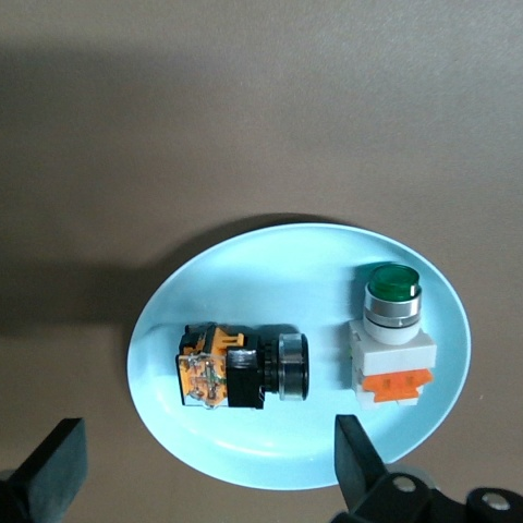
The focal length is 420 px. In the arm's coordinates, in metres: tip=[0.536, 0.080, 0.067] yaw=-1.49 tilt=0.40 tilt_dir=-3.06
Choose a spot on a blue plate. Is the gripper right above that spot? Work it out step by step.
Blue plate: pixel (299, 275)
Spot straight below the gripper: (218, 326)
Error right in the image ≈ 0.041 m
Error up in the image ≈ 0.026 m
Image right, in the arm's axes = (cos(yaw), sin(yaw)) = (cos(-1.49), sin(-1.49)) = (0.081, -0.997)
Image up, in the arm's axes = (-sin(yaw), cos(yaw)) = (0.997, 0.081)
Move = error right × image right + error up × image up = 0.041 × (0.081, -0.997) + 0.026 × (0.997, 0.081) = (0.029, -0.039) m
Target = tip + move = (0.536, 0.080) + (0.029, -0.039) = (0.565, 0.041) m
Distance to move = √(0.029² + (-0.039)²) = 0.049 m
Lined up (within 0.02 m)? 0.049 ≥ 0.02, so no
